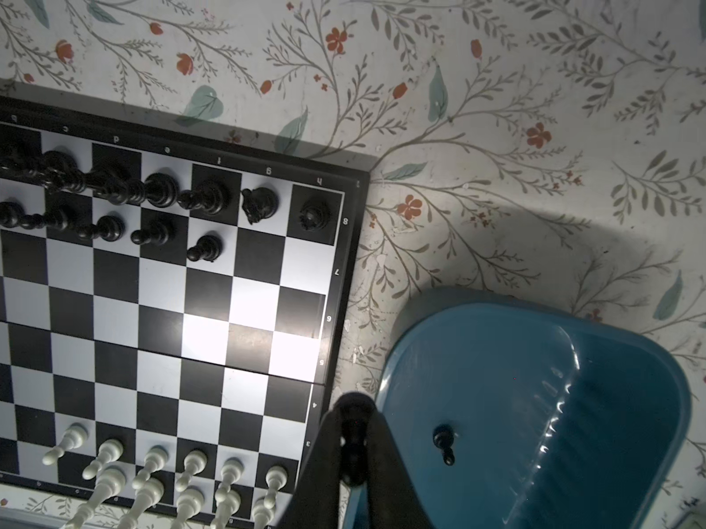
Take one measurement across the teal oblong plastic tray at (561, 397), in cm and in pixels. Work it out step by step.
Real span ≈ 16.2 cm
Opposite edges: (379, 391), (672, 462)
Span in pixels = sqrt((672 - 379)^2 + (462 - 391)^2) = 301 px
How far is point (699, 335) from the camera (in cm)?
21.4
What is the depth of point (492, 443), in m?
0.234
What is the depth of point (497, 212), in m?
0.201
